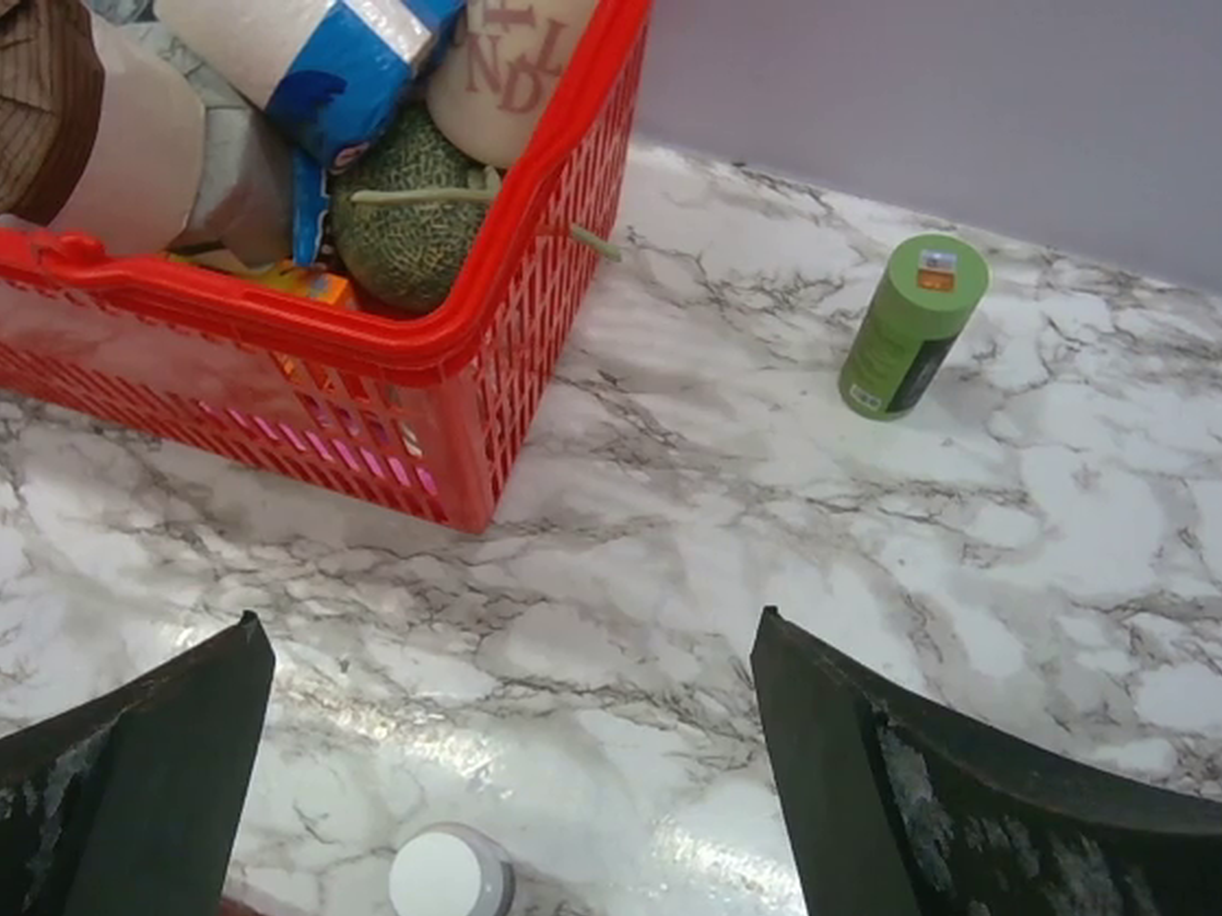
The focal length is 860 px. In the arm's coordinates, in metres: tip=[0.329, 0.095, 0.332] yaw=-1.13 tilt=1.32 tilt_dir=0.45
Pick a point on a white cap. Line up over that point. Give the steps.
White cap: at (453, 879)
Where the gripper would land: (573, 839)
Offset right in the image ≈ -0.046 m
Offset up in the image ≈ -0.024 m
Image right, in the arm's axes = (cos(yaw), sin(yaw)) = (cos(-1.13), sin(-1.13)) = (0.427, -0.904)
Image up, in the arm's axes = (-sin(yaw), cos(yaw)) = (0.904, 0.427)
Move = offset right * image right + offset up * image up = -0.046 * (0.427, -0.904) + (-0.024) * (0.904, 0.427) = (-0.041, 0.031) m
Target = tip + move = (0.329, 0.095) + (-0.041, 0.031) = (0.288, 0.126) m
Length of the move = sqrt((-0.041)^2 + 0.031^2) = 0.051 m
Lined up to begin with (within 0.02 m)? 0.051 >= 0.02, so no
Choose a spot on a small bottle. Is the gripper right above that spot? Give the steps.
Small bottle: at (934, 283)
Where the gripper would land: (573, 839)
Offset right in the image ≈ 0.194 m
Offset up in the image ≈ 0.249 m
Image right, in the arm's axes = (cos(yaw), sin(yaw)) = (cos(-1.13), sin(-1.13)) = (0.427, -0.904)
Image up, in the arm's axes = (-sin(yaw), cos(yaw)) = (0.904, 0.427)
Move = offset right * image right + offset up * image up = 0.194 * (0.427, -0.904) + 0.249 * (0.904, 0.427) = (0.308, -0.069) m
Target = tip + move = (0.329, 0.095) + (0.308, -0.069) = (0.637, 0.026) m
Length of the move = sqrt(0.308^2 + (-0.069)^2) = 0.316 m
Lined up (within 0.02 m)? 0.316 >= 0.02, so no
